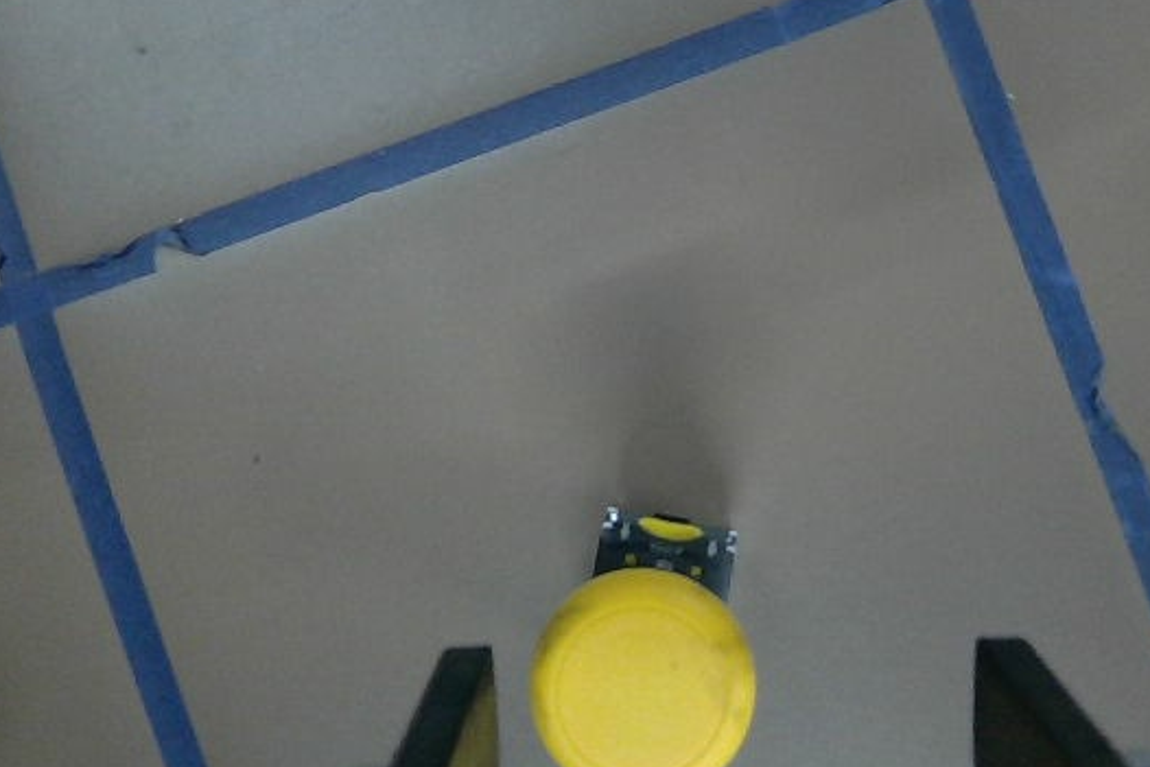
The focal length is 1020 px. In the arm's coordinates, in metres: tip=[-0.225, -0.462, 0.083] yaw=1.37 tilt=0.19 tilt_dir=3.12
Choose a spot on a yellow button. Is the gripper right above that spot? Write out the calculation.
Yellow button: pixel (643, 661)
Going straight down, the gripper lands at: (729, 671)
Gap right in the picture ≈ -0.015 m
Gap up in the picture ≈ 0.002 m
Picture right, in the arm's axes = (cos(yaw), sin(yaw)) = (cos(1.37), sin(1.37)) = (0.199, 0.980)
Picture up, in the arm's axes = (-sin(yaw), cos(yaw)) = (-0.980, 0.199)
Move = gap right × picture right + gap up × picture up = -0.015 × (0.199, 0.980) + 0.002 × (-0.980, 0.199) = (-0.005, -0.014) m
Target = tip + move = (-0.225, -0.462) + (-0.005, -0.014) = (-0.230, -0.476) m
Distance to move = √((-0.005)² + (-0.014)²) = 0.015 m
Lined up (within 0.02 m)? 0.015 < 0.02, so yes
